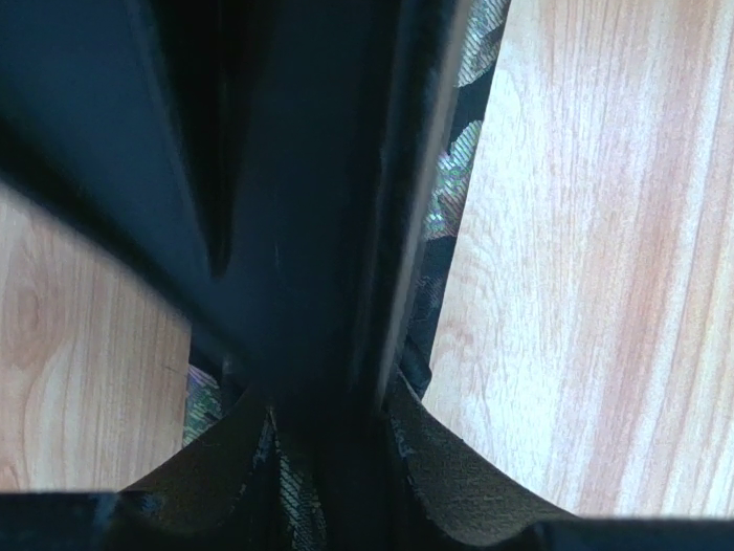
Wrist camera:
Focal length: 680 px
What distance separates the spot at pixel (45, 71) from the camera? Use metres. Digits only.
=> 0.069
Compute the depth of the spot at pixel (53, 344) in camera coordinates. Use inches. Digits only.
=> 6.0
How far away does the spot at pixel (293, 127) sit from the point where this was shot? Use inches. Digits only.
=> 2.8
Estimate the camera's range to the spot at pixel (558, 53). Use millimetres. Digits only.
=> 150
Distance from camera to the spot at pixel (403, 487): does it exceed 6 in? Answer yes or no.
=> No
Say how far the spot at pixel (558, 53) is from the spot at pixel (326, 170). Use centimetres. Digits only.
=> 9.6
